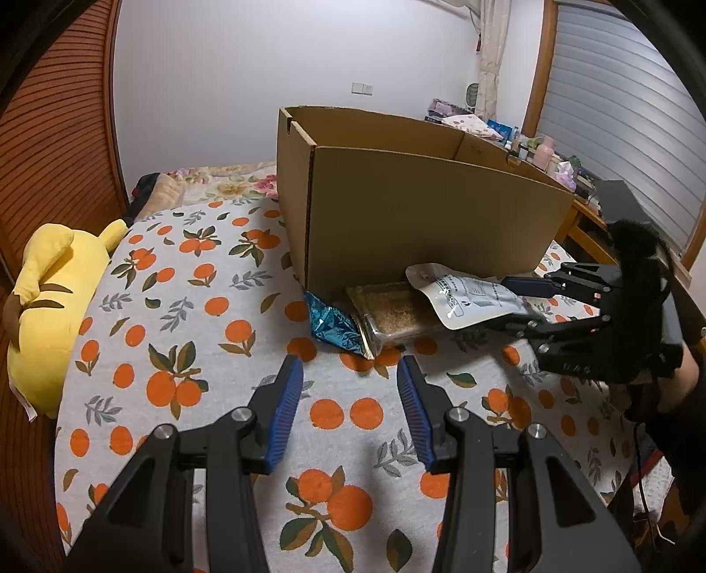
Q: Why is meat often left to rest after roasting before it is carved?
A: Resting helps the meat keep its juices when it is cut.
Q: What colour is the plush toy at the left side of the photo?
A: Yellow
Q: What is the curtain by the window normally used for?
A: It is used to block light and give privacy.
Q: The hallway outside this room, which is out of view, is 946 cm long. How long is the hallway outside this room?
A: The hallway is 946 cm long.
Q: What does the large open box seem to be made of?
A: Brown cardboard
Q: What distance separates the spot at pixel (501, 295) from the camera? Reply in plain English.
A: 21.0 centimeters or so.
